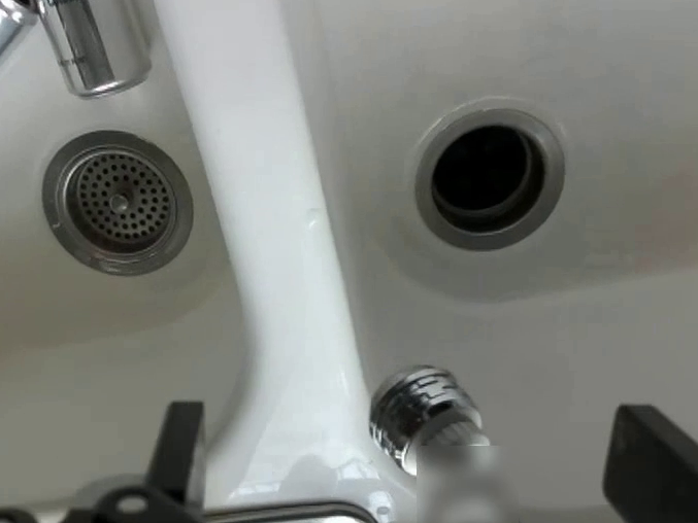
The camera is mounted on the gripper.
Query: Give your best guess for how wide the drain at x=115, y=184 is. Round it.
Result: about 11 centimetres
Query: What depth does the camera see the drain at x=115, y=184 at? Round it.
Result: about 58 centimetres
